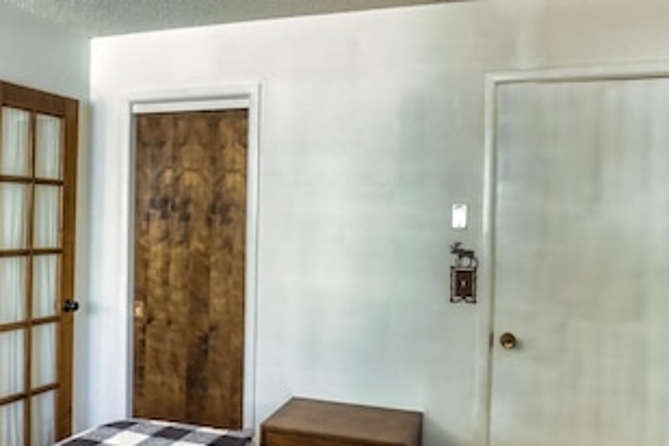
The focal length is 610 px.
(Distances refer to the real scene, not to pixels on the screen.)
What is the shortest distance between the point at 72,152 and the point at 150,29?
31.5 inches

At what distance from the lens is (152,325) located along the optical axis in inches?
134

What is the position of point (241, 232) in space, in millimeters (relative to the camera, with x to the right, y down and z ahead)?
(-511, 52, 3273)

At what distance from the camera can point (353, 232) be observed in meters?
3.04

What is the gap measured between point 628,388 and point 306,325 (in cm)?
145

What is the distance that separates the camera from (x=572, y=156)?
9.15ft

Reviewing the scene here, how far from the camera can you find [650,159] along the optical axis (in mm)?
2715

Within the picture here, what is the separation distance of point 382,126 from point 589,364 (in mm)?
1404

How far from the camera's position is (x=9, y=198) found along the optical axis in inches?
114

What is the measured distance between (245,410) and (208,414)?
282 millimetres

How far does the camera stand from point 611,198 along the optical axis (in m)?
2.75

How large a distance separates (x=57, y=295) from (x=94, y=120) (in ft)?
3.37

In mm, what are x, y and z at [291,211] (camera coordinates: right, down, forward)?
(-232, -61, 3133)

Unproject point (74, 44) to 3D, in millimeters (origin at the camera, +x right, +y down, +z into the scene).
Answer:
(-1466, -1004, 3321)

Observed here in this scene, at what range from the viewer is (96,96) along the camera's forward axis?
3447mm

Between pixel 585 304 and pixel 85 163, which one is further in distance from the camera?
pixel 85 163

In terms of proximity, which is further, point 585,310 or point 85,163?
point 85,163

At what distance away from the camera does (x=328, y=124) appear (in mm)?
3071

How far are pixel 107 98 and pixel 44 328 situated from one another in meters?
1.33

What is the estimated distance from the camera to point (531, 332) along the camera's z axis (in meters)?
2.83
